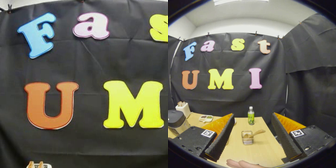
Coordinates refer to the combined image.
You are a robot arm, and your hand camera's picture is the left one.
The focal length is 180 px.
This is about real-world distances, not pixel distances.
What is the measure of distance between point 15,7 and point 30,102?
3.112 feet

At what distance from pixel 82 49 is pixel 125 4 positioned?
19.63 inches

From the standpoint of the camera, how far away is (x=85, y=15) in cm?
107.4

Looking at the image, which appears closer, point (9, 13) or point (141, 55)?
point (141, 55)

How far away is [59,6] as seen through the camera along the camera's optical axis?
1126 mm

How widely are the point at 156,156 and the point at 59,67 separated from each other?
0.818 m

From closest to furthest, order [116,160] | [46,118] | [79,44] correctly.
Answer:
1. [116,160]
2. [46,118]
3. [79,44]

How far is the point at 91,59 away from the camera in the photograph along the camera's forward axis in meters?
1.018

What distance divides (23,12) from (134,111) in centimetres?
110.2

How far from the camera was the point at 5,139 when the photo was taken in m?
0.910

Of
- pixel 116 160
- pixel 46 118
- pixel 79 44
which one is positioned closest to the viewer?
pixel 116 160

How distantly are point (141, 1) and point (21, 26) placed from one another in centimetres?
84.9

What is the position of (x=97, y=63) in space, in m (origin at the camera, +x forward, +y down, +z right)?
(1.006, -0.137, 0.079)

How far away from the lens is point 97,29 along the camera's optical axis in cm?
104.4

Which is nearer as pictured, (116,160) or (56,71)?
(116,160)

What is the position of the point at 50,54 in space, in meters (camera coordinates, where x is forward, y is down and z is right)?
(1.041, -0.211, -0.202)

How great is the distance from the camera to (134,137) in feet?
2.878

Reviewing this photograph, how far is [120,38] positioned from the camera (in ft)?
3.356

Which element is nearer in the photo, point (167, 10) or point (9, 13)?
point (167, 10)

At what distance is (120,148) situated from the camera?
2.834ft

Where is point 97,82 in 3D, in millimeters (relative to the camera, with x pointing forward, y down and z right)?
(979, -10, 74)

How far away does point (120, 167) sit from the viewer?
0.831m

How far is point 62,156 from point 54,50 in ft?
2.337
